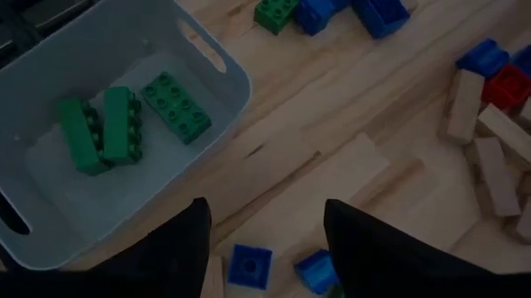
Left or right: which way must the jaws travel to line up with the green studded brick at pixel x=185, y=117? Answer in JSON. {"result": "left"}
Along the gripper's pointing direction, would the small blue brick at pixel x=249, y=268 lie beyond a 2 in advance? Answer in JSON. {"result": true}
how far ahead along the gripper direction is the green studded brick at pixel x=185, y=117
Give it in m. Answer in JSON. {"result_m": 0.165}
